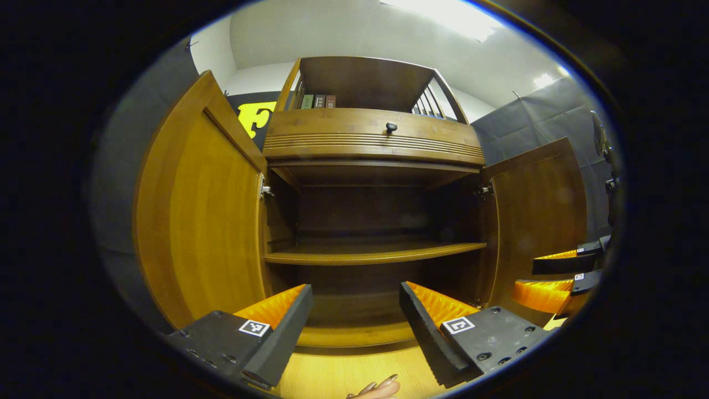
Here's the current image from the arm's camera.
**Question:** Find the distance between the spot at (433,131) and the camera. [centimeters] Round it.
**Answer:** The scene depth at the spot at (433,131) is 39 centimeters.

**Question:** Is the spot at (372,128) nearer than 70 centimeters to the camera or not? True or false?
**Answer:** True.

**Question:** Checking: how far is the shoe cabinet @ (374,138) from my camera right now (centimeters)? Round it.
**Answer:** From the lens, the shoe cabinet @ (374,138) is about 37 centimeters away.

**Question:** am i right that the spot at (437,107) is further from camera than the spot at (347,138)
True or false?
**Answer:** True.

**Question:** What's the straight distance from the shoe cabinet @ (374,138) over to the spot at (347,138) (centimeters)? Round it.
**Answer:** Measured point to point, the shoe cabinet @ (374,138) and the spot at (347,138) are 6 centimeters apart.

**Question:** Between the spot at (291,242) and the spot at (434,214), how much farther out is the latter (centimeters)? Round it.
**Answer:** Along the optical axis, the spot at (434,214) lies beyond the spot at (291,242) by 12 centimeters.

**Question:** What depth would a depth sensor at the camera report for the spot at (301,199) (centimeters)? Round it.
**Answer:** The spot at (301,199) is at a depth of 68 centimeters.

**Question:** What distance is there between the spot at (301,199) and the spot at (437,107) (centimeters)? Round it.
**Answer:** Taking depth into account, the spot at (301,199) and the spot at (437,107) are 72 centimeters apart.

